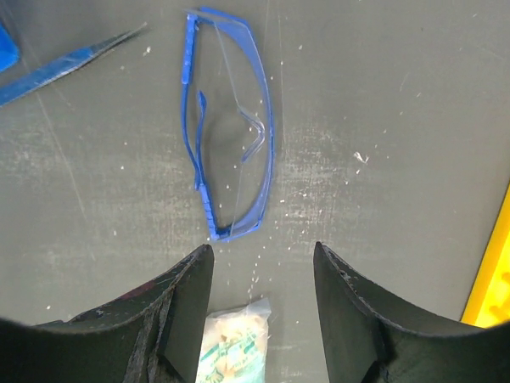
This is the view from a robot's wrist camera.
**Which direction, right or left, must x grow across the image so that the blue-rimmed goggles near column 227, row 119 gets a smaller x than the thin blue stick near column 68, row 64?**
left

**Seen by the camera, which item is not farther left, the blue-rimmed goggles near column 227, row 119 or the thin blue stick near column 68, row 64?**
the blue-rimmed goggles

